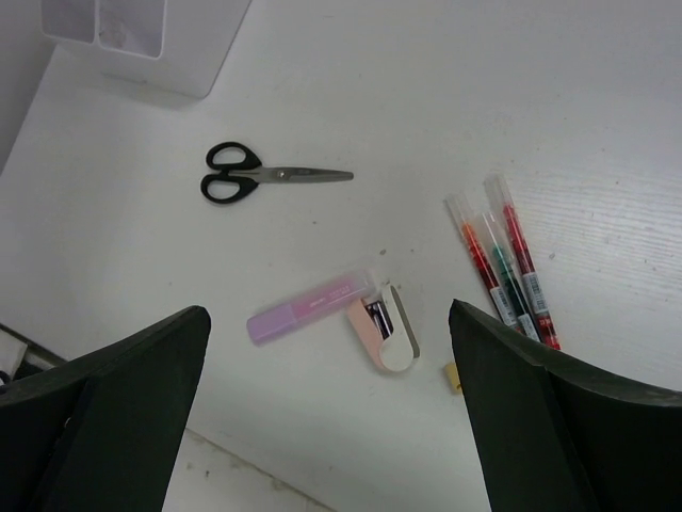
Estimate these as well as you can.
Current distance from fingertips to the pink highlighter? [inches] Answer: Roughly 8 inches
